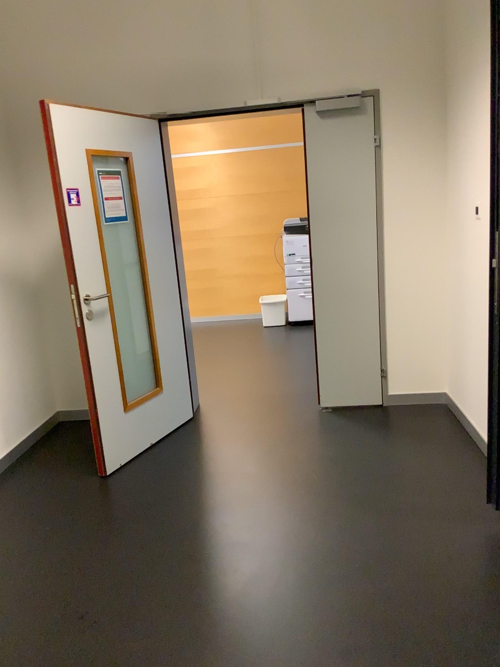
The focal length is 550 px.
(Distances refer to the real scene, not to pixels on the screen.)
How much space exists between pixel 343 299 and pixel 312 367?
1.13m

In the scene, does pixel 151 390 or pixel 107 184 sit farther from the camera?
pixel 151 390

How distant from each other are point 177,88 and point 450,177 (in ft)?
5.86

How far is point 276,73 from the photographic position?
3416 millimetres

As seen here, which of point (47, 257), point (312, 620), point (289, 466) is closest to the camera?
point (312, 620)

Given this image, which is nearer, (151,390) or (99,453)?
(99,453)

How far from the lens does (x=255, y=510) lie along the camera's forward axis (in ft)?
8.54

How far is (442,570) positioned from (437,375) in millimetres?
1855

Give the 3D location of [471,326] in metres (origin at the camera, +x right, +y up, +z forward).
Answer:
(1.28, 0.00, 3.18)

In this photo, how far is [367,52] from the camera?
3.35 m

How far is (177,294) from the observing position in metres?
3.82

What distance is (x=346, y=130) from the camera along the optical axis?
3441 mm

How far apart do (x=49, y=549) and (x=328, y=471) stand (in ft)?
4.61

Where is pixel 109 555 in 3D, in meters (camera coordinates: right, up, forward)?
(-0.60, -0.98, 2.36)

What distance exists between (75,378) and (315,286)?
6.14 feet

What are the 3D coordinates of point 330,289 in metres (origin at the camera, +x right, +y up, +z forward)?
(0.55, 0.25, 3.68)

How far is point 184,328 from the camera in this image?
3.90 m

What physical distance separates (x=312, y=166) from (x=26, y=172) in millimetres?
1866

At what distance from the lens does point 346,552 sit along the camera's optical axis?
221 cm

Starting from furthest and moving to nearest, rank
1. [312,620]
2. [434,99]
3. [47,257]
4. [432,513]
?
1. [47,257]
2. [434,99]
3. [432,513]
4. [312,620]

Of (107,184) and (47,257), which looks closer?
(107,184)

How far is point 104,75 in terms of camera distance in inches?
139

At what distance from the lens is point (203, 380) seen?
15.4ft
